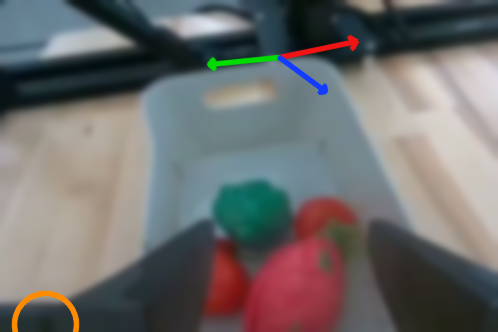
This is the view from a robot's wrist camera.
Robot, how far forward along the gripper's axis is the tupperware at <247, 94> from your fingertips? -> 10.8 inches
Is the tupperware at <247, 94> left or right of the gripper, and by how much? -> left 1.2 inches
